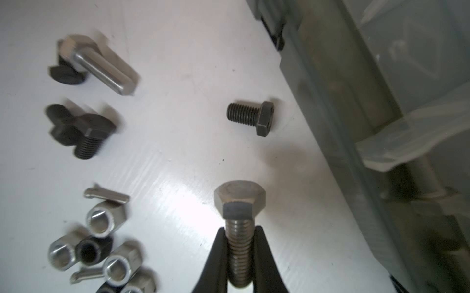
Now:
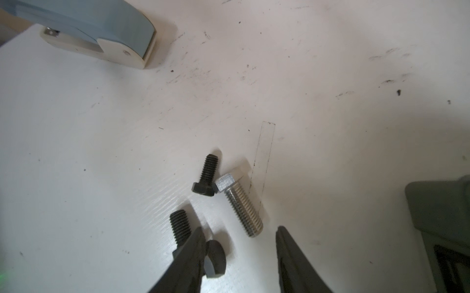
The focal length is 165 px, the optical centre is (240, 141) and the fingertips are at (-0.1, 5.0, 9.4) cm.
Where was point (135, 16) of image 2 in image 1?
out of view
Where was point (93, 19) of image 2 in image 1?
out of view
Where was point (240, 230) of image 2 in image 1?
[115, 95]
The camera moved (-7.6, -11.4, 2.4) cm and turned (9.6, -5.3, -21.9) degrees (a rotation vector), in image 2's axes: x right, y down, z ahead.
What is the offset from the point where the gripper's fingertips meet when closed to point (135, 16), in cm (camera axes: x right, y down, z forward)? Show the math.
In image 1: out of view, so can't triangulate
Depth by eye ≈ 15.0 cm
Right of the camera ≈ -9.6 cm
Down from the camera ≈ -10.8 cm
Offset = (right, down, depth) - fingertips = (-9.6, -10.8, 15.0) - (-0.1, 5.0, 9.4) = (-9.5, -15.8, 5.6) cm
Would closing now pinch that exact spot? no
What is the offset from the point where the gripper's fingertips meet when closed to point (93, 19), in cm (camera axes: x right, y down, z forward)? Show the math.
In image 1: out of view, so can't triangulate
Depth by eye ≈ 13.8 cm
Right of the camera ≈ -12.4 cm
Down from the camera ≈ -9.6 cm
Offset = (right, down, depth) - fingertips = (-12.4, -9.6, 13.8) - (-0.1, 5.0, 9.4) = (-12.3, -14.6, 4.4) cm
Would closing now pinch that exact spot? no
